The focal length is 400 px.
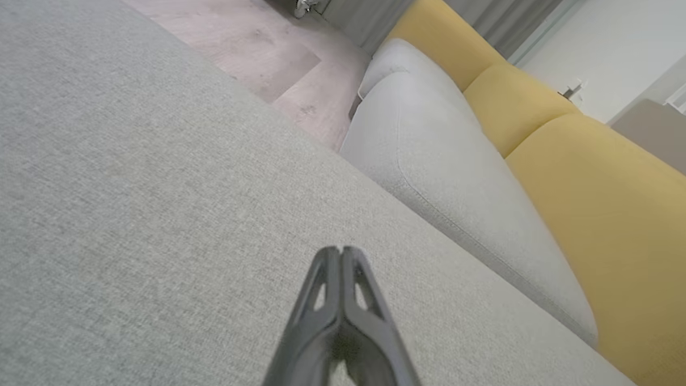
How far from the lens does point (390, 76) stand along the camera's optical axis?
1503 mm

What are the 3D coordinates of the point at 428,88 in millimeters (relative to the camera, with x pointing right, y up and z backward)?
(298, 365, -1428)

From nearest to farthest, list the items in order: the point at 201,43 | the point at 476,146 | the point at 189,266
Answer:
the point at 189,266
the point at 476,146
the point at 201,43

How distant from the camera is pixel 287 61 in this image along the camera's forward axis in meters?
1.86

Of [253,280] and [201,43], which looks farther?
[201,43]

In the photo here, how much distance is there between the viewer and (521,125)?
1719 millimetres

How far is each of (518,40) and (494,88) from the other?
4.868 ft

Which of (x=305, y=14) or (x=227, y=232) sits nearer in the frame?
(x=227, y=232)

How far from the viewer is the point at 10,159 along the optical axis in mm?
164

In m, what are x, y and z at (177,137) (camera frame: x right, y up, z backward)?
(-0.103, 0.034, -0.248)

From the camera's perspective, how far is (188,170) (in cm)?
23.0

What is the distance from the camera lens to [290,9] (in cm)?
273.9

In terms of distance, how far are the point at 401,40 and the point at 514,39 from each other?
1.44 meters

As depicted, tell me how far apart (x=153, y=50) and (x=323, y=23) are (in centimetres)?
307.0

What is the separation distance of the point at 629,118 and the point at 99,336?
2081mm

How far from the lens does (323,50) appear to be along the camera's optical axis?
2.52 metres

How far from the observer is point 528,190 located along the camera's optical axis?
137.1 centimetres

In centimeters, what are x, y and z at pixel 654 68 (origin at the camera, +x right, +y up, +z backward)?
(136.0, 54.6, -175.4)

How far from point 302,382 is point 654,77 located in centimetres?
219.3

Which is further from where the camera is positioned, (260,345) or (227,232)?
(227,232)

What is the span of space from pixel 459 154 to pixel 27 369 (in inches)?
34.38

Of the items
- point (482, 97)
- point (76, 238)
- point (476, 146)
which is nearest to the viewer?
point (76, 238)

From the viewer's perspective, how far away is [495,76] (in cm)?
241.0
